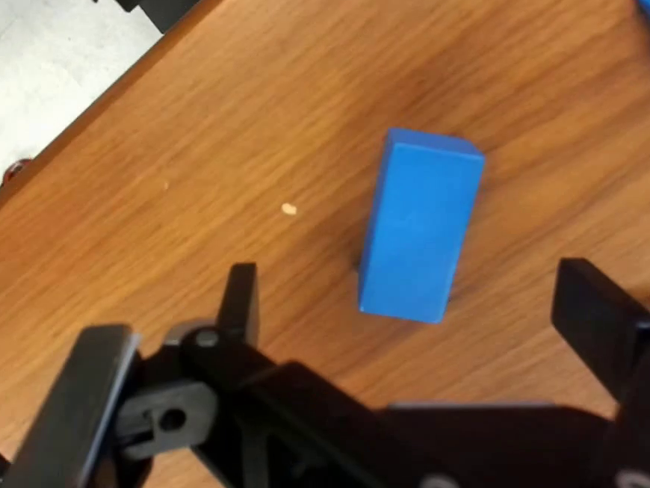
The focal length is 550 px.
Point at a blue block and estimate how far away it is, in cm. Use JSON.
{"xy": [430, 173], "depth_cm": 17.5}
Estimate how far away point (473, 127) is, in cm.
19.3
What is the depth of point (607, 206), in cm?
19.5
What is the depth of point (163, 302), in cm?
22.9
